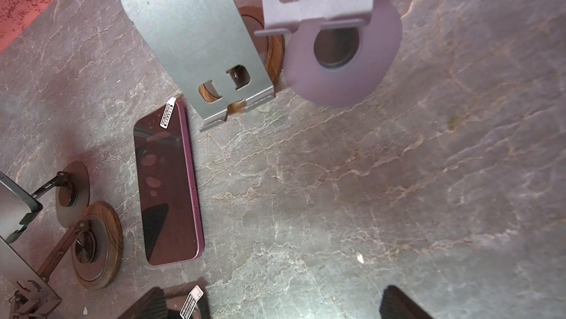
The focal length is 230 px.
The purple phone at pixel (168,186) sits 22.1 centimeters from the camera.
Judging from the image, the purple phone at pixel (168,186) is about 14.5 centimeters long.
